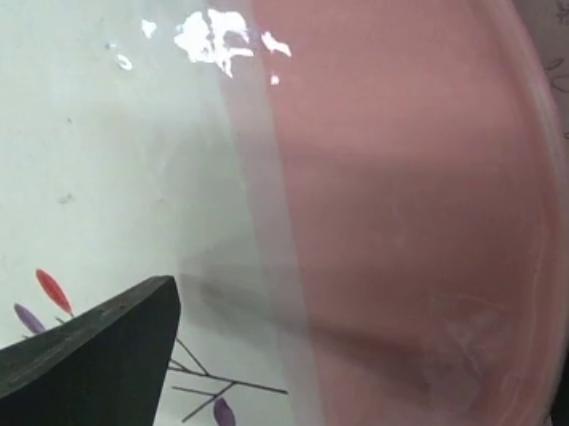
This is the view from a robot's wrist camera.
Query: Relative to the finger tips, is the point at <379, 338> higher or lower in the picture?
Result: lower
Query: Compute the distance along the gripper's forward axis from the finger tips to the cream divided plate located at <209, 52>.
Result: 2.9 centimetres
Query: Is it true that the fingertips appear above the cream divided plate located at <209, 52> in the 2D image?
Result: no
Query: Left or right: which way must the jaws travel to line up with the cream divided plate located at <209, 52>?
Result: left
